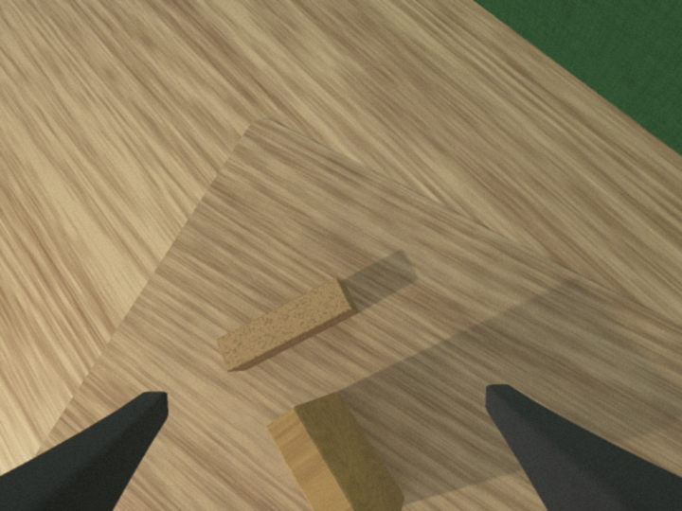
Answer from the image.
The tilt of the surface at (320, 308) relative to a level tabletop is 0°.
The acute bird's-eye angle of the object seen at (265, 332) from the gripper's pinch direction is 25°.
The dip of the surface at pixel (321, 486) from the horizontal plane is 0°.
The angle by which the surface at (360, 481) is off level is 90°.
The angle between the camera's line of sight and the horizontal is 73°.
